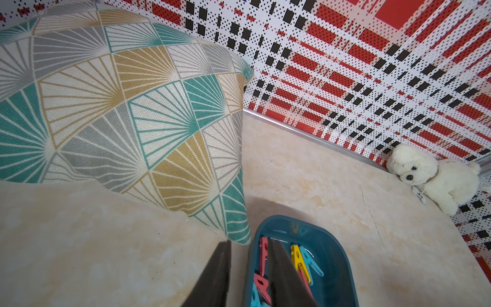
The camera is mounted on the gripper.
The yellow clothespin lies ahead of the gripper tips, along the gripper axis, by 141 millimetres.
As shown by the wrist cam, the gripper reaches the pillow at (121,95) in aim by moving up.
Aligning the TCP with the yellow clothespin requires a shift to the right.
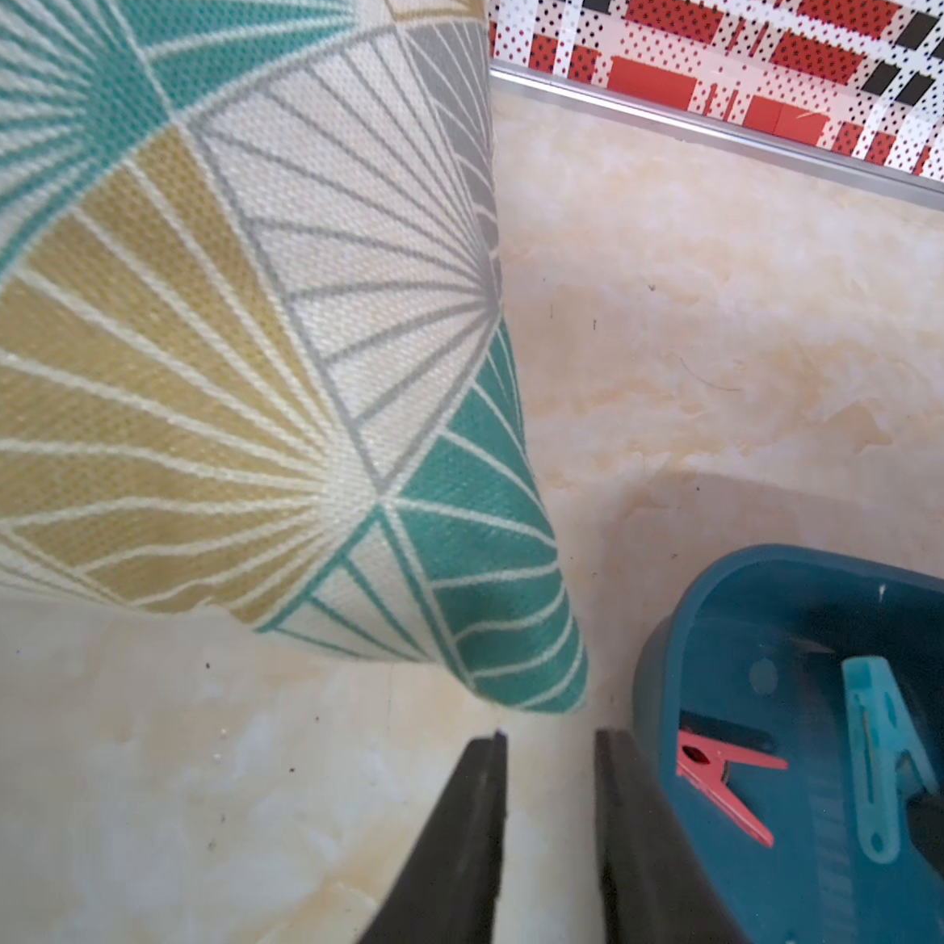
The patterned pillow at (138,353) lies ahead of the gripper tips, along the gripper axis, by 32 millimetres.
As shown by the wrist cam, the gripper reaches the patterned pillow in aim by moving up.
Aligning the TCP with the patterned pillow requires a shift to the left.
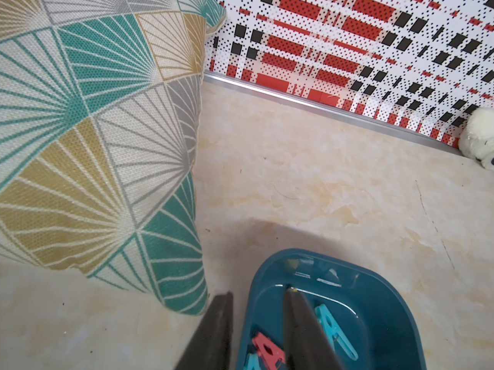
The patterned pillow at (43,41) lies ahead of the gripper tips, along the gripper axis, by 130 millimetres.
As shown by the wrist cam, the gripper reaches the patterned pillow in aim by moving up.
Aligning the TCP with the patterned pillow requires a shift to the left.
